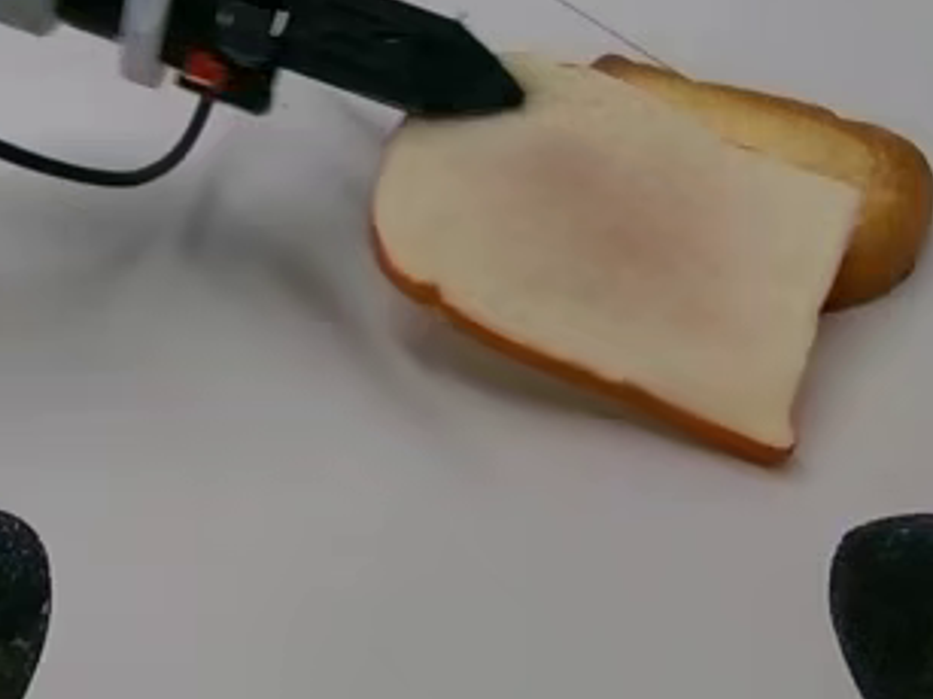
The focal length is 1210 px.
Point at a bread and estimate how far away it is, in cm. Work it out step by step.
Position in the image: (645, 256)
Opposite edges: (394, 142), (817, 328)
Size in pixels = √((817 - 394)² + (328 - 142)²) = 462 px
Real size ≈ 13.1 cm
Distance from the camera = focal length × real size / size in pixels = 1210 × 13.1 / 462 = 34.3 cm
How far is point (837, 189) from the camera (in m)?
0.36
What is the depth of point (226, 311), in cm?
37.4
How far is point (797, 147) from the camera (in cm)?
40.6
